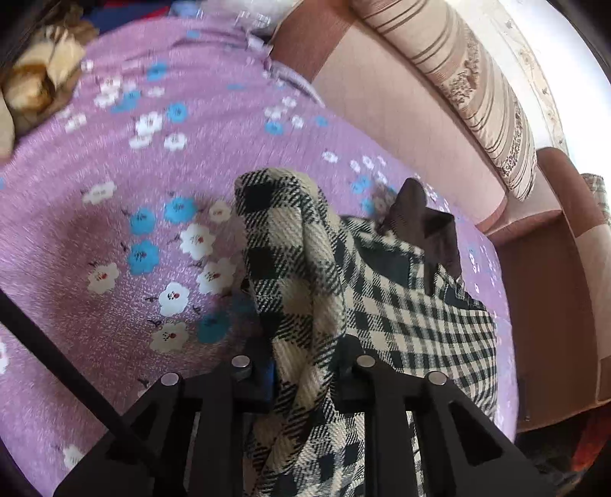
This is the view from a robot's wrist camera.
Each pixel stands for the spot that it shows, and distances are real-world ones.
How far is point x=421, y=281 to point x=350, y=162?
17.3 cm

Farther one, point x=350, y=162 or point x=421, y=281?
point x=350, y=162

In this image, which is closer: point x=240, y=188 or point x=362, y=132?
point x=240, y=188

Estimate how far from the lens point x=135, y=345 is.
9.7 cm

Quick one: depth of point x=250, y=311?
14.4 cm

